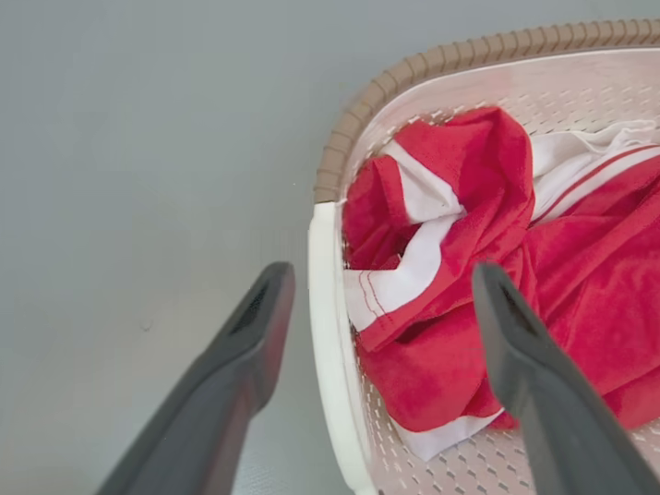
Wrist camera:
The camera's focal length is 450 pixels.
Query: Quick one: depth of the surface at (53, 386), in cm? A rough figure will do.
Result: 29 centimeters
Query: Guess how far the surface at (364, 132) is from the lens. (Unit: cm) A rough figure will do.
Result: 17 centimeters
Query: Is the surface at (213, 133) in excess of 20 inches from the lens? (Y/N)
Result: N
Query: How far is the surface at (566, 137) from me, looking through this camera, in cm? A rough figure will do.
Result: 24 centimeters
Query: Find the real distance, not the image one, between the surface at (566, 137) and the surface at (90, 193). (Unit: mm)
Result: 288 millimeters
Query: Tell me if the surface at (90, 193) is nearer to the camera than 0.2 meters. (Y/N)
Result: N
